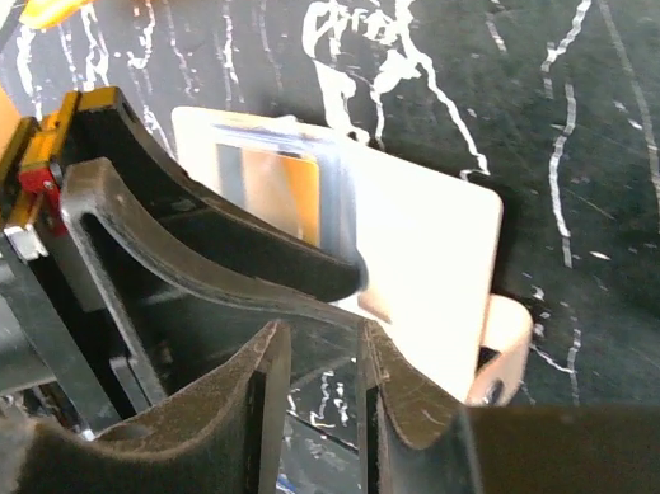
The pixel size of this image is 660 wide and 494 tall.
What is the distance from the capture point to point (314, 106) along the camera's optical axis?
0.732 feet

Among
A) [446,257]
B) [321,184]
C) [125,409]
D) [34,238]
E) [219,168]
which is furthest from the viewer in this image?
[219,168]

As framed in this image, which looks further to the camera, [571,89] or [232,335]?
[232,335]

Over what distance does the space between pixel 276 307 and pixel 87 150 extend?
0.258ft

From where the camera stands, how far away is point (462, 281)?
191 mm

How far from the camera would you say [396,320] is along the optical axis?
223 millimetres

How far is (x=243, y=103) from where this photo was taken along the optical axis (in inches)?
10.01

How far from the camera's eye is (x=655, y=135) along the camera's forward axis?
0.14 metres

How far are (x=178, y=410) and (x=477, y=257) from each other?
0.410 feet

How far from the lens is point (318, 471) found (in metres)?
0.33

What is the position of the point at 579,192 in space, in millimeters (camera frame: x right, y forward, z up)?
(73, 159, 16)

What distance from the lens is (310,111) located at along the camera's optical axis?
22.6cm

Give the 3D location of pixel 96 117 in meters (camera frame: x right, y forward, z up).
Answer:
(-0.073, 0.177, 0.041)

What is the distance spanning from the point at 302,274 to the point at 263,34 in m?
0.10

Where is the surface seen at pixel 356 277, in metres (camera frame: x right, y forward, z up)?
(0.011, 0.229, -0.013)

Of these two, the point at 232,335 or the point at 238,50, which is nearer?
the point at 232,335

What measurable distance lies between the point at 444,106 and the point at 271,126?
3.40 inches

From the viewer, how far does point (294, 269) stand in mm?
221

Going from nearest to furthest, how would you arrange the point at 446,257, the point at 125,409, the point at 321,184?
the point at 125,409
the point at 446,257
the point at 321,184

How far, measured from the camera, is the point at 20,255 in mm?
137

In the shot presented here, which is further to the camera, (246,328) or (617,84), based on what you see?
(246,328)

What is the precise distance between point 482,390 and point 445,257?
50 millimetres

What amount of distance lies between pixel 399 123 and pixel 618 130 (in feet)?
0.24
